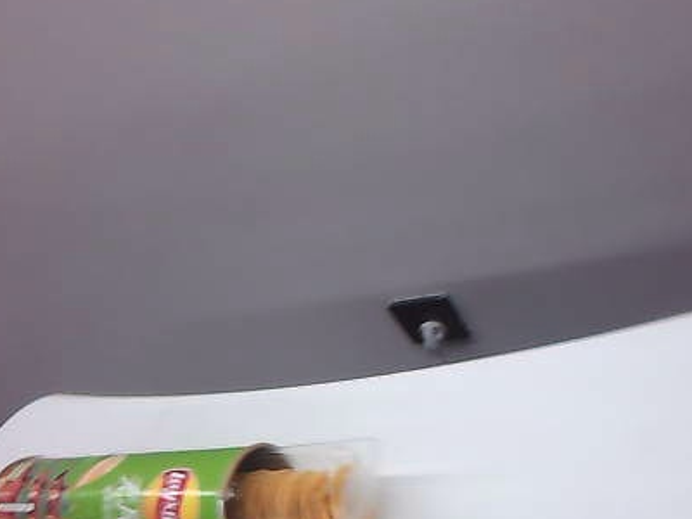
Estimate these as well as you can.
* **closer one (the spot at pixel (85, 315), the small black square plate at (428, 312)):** small black square plate at (428, 312)
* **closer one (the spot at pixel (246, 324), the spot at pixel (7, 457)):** spot at pixel (7, 457)
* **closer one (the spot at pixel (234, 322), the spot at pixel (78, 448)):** spot at pixel (78, 448)
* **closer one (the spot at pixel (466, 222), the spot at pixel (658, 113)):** spot at pixel (658, 113)
